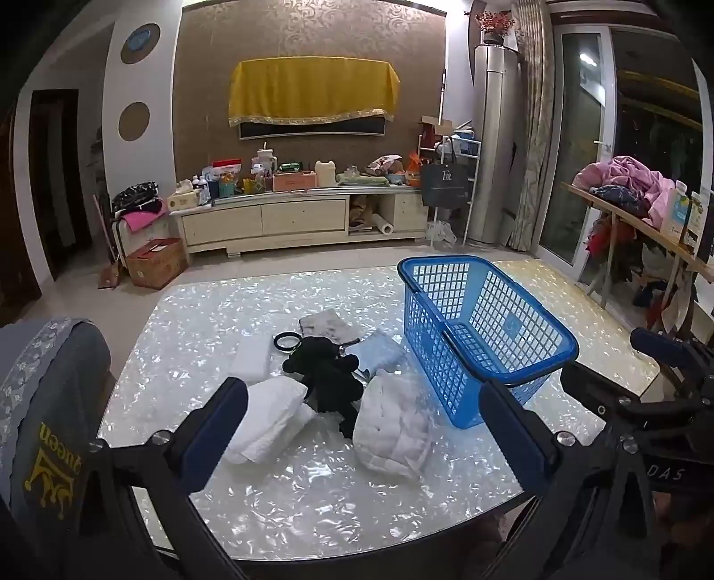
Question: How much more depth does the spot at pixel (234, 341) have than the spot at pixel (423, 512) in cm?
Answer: approx. 21.8 cm

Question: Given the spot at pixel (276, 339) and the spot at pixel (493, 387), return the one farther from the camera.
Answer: the spot at pixel (276, 339)

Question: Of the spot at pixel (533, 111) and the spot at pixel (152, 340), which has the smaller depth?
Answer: the spot at pixel (152, 340)

